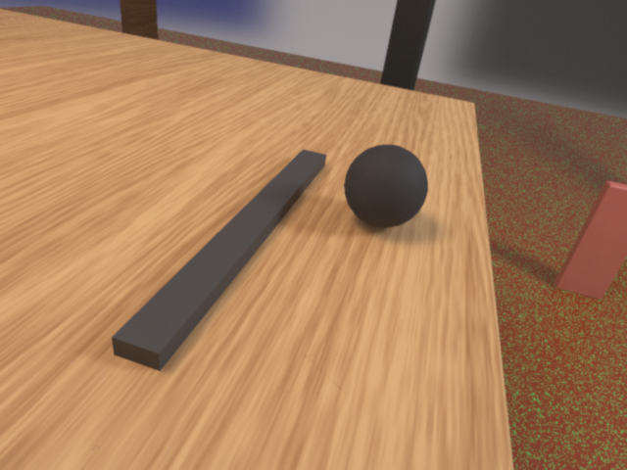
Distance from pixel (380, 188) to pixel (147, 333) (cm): 18.5
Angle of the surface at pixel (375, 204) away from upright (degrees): 3
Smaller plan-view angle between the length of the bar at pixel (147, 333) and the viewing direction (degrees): 12
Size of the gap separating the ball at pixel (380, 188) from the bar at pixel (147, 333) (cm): 4.1
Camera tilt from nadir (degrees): 59
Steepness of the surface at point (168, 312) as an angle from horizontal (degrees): 0
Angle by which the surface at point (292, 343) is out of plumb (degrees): 90
